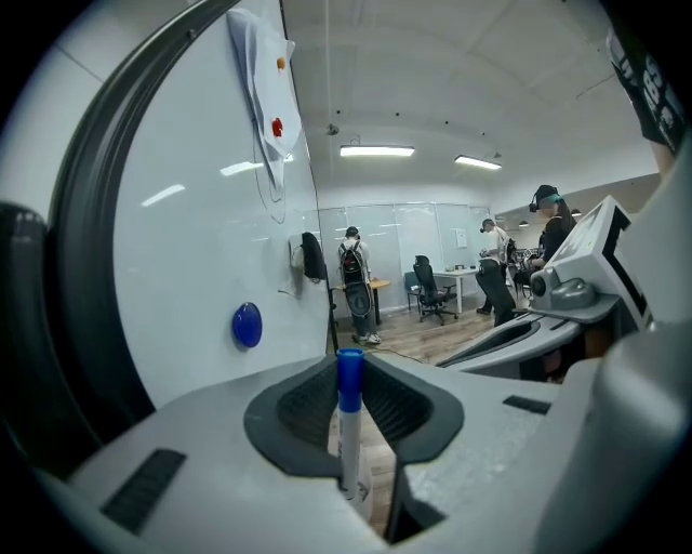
<question>what depth is the spot at (410,294) at</question>
<answer>3.25 m.</answer>
<question>Find the depth of the spot at (285,350).</question>
<answer>0.17 m.</answer>
<question>Give the 3D distance separating the spot at (285,350) and the spot at (328,166).</question>
<answer>3.76 m.</answer>
<question>Taking depth into account, what's the distance between the spot at (399,181) and the spot at (227,169)?</question>
<answer>3.88 m.</answer>
<question>how much deeper in the frame is the spot at (328,166) than the spot at (227,169)</question>
<answer>2.97 m.</answer>
<question>Tell me how far into the scene the spot at (399,181) sits, measured from the camera.</question>
<answer>3.18 m.</answer>
<question>Camera-to-spot at (387,360) range?</question>
<answer>0.09 m.</answer>
